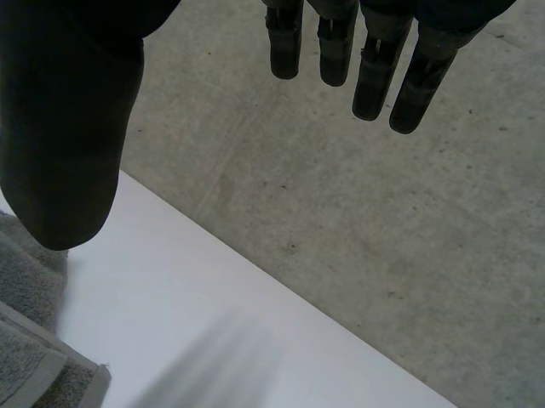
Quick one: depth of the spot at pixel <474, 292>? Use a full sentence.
The camera is separated from the spot at pixel <474, 292> by 570 mm.
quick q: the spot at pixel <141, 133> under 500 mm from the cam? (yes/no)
no
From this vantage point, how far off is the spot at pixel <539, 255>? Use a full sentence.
The spot at pixel <539, 255> appears at a camera distance of 536 mm.
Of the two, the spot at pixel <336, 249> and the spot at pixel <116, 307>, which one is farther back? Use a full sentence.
As for the spot at pixel <336, 249> and the spot at pixel <116, 307>, the farther away is the spot at pixel <336, 249>.
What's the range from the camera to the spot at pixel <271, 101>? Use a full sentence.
The camera is separated from the spot at pixel <271, 101> by 645 mm.
